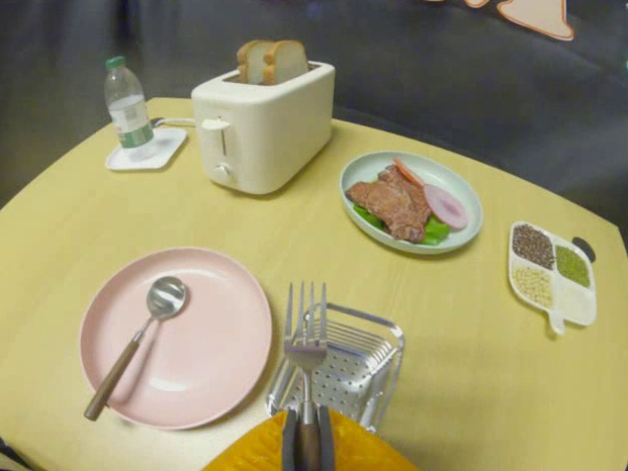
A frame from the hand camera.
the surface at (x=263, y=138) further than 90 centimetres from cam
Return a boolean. False
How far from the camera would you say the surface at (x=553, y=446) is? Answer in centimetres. Approximately 21.3 centimetres
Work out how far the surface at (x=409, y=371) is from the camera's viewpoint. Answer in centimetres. Approximately 29.0 centimetres
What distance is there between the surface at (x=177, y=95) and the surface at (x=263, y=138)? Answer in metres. Approximately 0.633 metres
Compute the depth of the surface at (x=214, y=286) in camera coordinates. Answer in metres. Approximately 0.346 metres
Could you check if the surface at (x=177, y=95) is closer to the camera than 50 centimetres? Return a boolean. False
